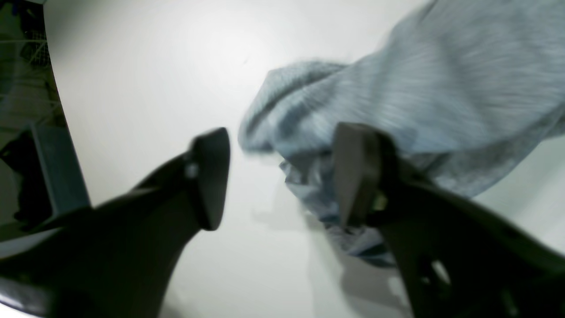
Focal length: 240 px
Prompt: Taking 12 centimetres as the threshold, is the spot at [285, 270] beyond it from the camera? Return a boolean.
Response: True

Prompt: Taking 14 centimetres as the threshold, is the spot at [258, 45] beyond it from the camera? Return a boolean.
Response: True

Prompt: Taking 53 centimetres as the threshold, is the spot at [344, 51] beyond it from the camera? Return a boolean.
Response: False

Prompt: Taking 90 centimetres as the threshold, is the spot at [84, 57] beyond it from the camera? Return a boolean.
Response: False

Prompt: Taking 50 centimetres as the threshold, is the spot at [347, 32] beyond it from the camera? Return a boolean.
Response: False

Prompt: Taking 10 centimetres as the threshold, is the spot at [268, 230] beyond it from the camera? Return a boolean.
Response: True

